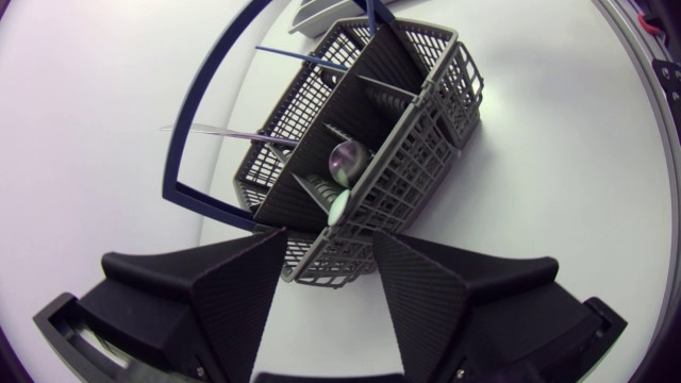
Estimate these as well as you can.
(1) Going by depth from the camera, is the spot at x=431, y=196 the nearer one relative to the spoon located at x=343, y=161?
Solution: No
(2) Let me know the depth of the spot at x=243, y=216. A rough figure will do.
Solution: 20 centimeters
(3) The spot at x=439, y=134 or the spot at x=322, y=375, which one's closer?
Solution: The spot at x=439, y=134
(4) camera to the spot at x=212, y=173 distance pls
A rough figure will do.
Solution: 62 centimeters
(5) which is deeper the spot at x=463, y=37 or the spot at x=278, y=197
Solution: The spot at x=463, y=37
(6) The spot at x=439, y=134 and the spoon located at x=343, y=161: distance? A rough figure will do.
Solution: 8 centimeters
